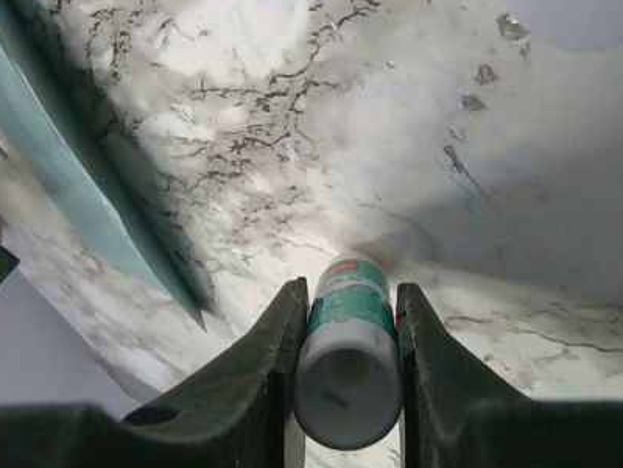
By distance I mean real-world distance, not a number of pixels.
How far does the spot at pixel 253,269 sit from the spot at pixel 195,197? About 3.5 centimeters.
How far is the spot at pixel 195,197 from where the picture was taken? About 23.3 centimeters.
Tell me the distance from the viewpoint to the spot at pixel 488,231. About 13.2 centimeters.
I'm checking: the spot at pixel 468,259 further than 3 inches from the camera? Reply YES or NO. YES.
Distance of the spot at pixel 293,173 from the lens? About 17.2 centimeters.
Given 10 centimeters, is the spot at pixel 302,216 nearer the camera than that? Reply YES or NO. NO.
